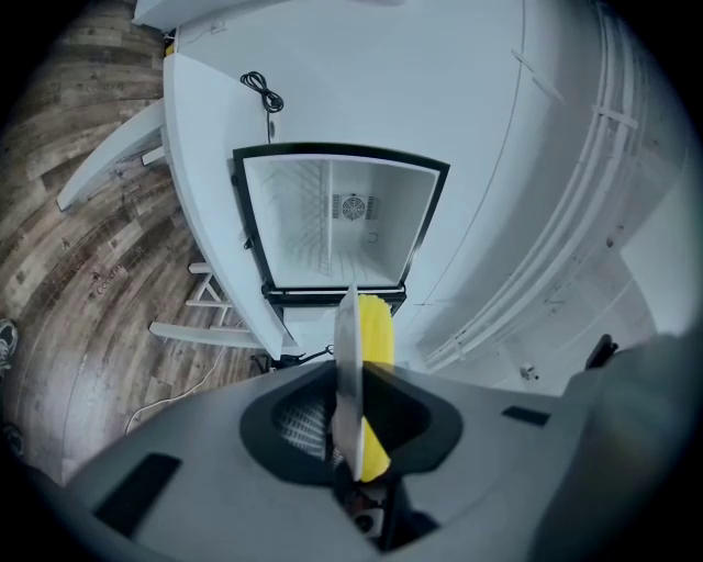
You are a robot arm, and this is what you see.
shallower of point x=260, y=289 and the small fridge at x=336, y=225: point x=260, y=289
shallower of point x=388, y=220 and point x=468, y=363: point x=388, y=220
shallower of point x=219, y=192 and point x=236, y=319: point x=219, y=192
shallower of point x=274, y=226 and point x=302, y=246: point x=274, y=226
